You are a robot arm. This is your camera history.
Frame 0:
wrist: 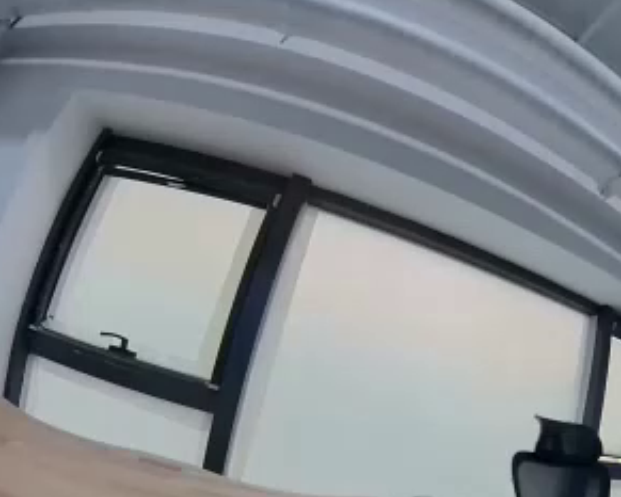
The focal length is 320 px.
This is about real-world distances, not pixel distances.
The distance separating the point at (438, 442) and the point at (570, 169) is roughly 1.18 m.
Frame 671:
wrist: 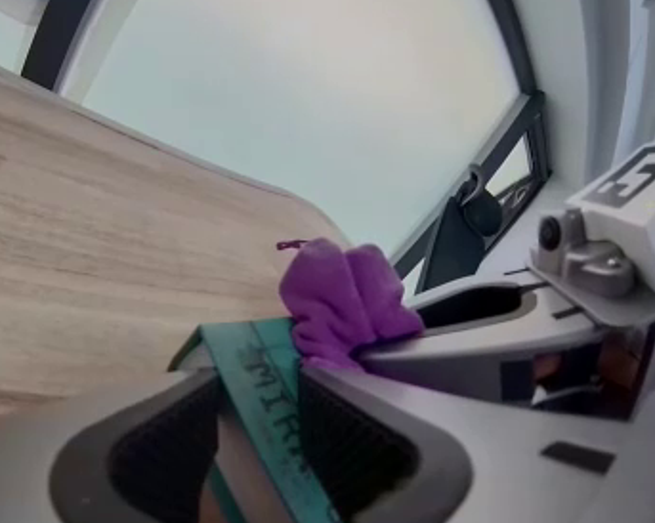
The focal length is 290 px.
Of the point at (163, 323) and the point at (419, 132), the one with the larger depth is the point at (419, 132).
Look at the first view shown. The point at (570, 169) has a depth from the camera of 0.94 m.
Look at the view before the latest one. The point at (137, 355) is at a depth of 1.14 m.
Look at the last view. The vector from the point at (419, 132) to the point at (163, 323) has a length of 1.16 m.
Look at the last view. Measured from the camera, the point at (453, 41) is 0.85 m away.
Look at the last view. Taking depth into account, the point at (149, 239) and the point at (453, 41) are 1.17 m apart.
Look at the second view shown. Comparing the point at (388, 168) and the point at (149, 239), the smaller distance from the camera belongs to the point at (149, 239).
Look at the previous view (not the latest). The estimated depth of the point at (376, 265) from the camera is 1.30 m.
